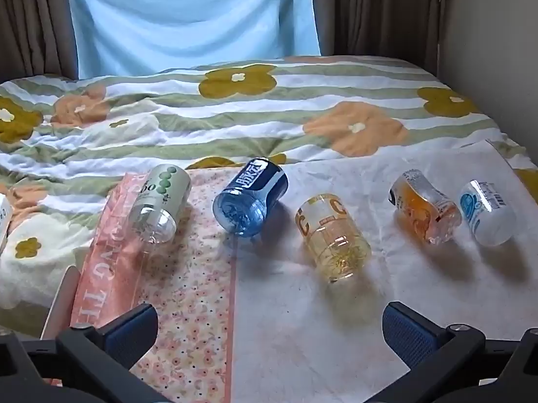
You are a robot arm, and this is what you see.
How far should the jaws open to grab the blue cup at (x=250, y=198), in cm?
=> 5.8 cm
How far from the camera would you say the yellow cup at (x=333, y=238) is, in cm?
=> 35.9 cm
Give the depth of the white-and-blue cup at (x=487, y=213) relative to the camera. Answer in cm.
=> 37.6 cm
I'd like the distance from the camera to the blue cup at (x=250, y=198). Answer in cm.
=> 40.4 cm
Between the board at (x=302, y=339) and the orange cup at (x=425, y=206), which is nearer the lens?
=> the board
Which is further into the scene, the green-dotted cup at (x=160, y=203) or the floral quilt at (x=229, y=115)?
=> the floral quilt
